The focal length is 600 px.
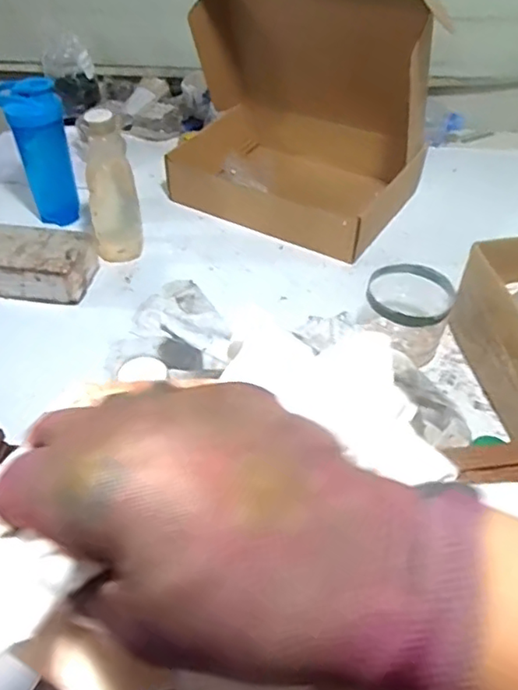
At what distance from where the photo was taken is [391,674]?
0.130 meters

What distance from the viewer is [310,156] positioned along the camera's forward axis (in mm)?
1141

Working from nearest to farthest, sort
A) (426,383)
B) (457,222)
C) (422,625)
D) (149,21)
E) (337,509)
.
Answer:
(422,625), (337,509), (426,383), (457,222), (149,21)

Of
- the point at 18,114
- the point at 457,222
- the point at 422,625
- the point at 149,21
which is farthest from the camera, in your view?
the point at 149,21

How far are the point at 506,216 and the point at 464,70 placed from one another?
380 mm

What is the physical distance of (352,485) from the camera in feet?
0.509

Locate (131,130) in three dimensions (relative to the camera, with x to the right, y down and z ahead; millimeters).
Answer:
(-269, -450, 1240)

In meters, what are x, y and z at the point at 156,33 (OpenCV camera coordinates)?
(-0.236, -0.717, 1.364)

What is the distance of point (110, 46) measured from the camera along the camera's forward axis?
1.387m

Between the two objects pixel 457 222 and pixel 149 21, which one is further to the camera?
pixel 149 21

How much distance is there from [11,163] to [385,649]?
1.284 meters

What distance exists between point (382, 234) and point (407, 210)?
0.095 meters

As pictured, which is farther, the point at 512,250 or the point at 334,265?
the point at 334,265

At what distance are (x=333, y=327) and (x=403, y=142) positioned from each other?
348mm

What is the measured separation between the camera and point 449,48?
3.995 ft

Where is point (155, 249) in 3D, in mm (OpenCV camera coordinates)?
(-174, -159, 989)

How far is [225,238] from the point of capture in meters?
0.996

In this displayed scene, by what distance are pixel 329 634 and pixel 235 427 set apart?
57 mm

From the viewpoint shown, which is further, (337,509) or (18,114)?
(18,114)

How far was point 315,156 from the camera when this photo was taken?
1134mm

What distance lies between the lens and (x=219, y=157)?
1145 millimetres

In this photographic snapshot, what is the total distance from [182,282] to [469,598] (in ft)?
2.671

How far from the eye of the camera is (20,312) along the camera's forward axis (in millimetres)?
958
